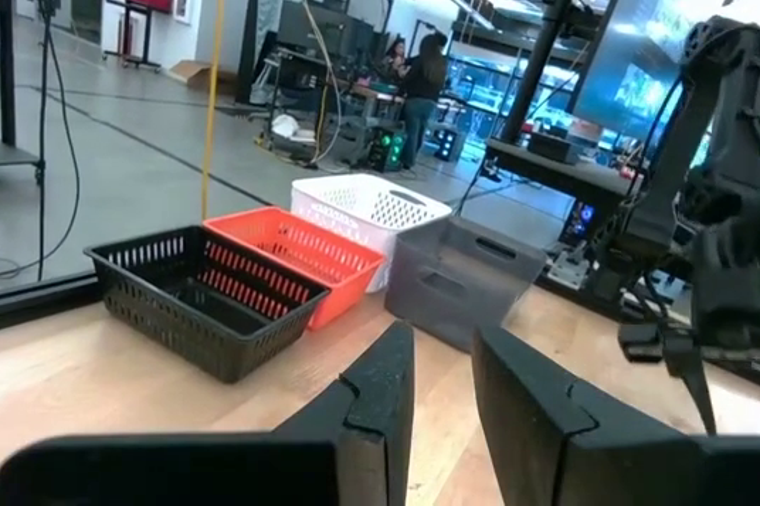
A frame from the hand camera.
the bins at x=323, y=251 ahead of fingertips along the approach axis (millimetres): 377
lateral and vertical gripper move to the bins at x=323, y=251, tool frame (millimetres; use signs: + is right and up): -92, -112
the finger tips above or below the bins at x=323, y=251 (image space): below
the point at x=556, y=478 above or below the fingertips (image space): below
